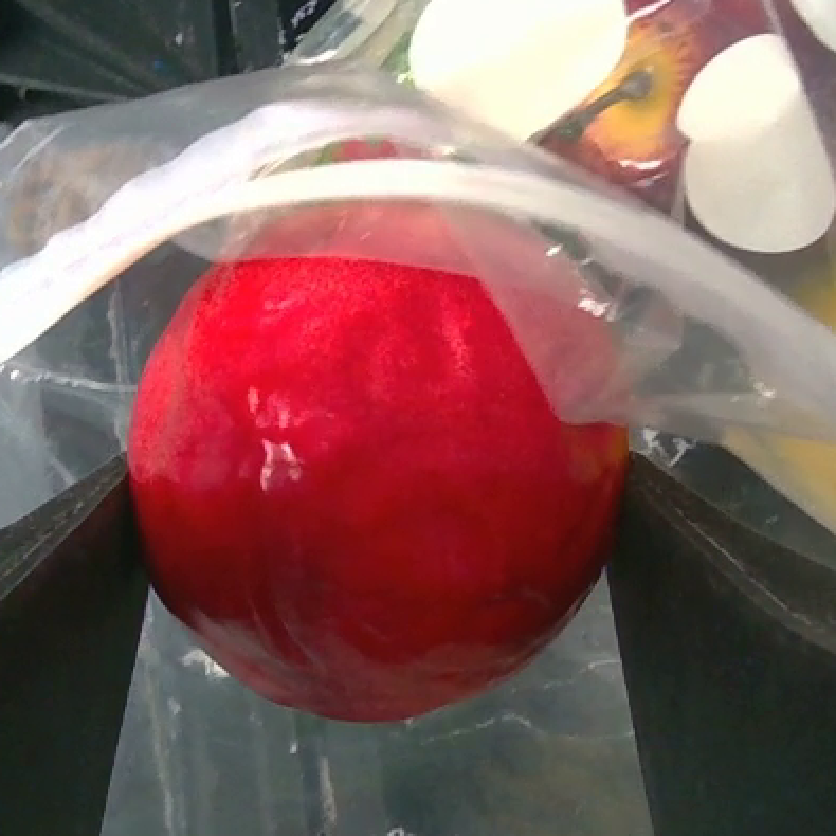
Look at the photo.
* **width (the red fruit at (375, 500)) (meters):** 0.066
* **depth reading for the red fruit at (375, 500) (meters):** 0.107
